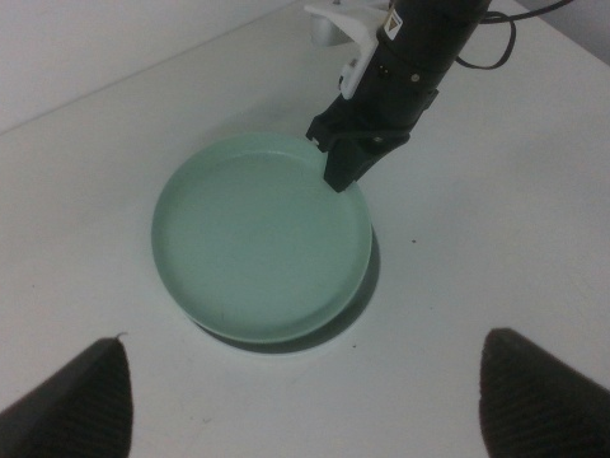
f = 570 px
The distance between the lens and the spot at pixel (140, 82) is 64.4 centimetres.
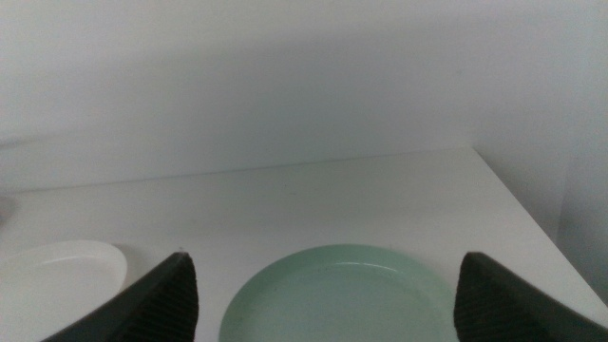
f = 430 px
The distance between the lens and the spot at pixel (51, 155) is 66.3 centimetres.
